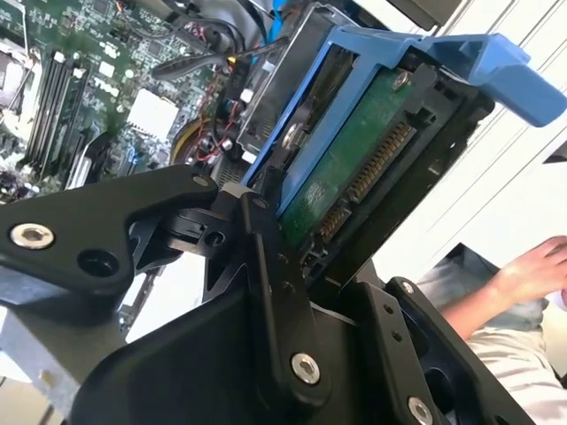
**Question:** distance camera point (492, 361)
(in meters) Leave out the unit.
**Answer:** 0.751

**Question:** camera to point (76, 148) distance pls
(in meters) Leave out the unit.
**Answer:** 0.400

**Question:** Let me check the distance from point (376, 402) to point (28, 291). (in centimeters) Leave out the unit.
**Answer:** 7.1

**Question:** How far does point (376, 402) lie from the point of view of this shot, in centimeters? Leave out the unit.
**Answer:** 7.4

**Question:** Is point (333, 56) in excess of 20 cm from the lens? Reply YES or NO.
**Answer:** NO

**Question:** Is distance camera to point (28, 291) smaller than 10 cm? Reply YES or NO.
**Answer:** YES

